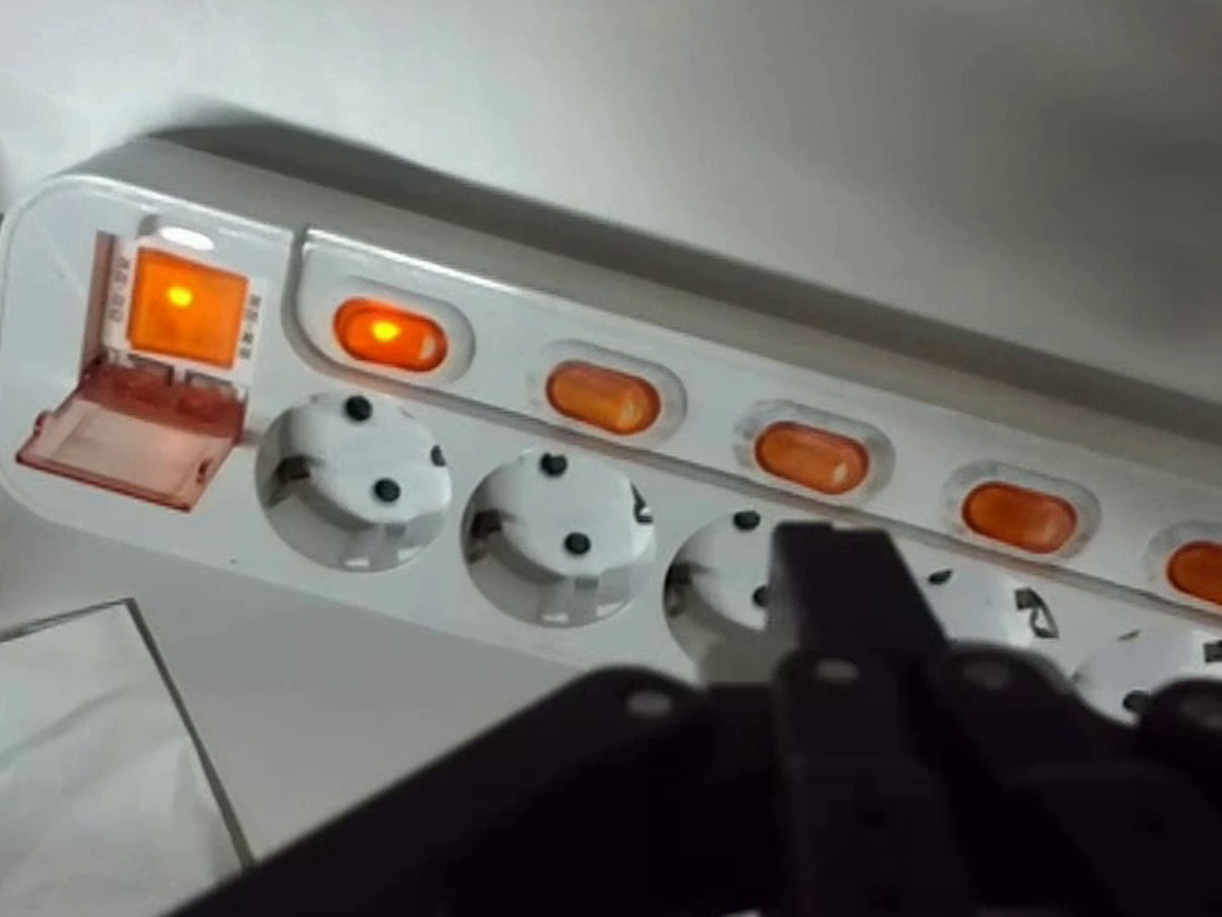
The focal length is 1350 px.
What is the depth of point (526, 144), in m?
0.277
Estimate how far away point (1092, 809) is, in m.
0.100
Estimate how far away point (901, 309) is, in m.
0.285
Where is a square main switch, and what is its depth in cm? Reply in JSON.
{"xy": [186, 307], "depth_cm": 25.9}
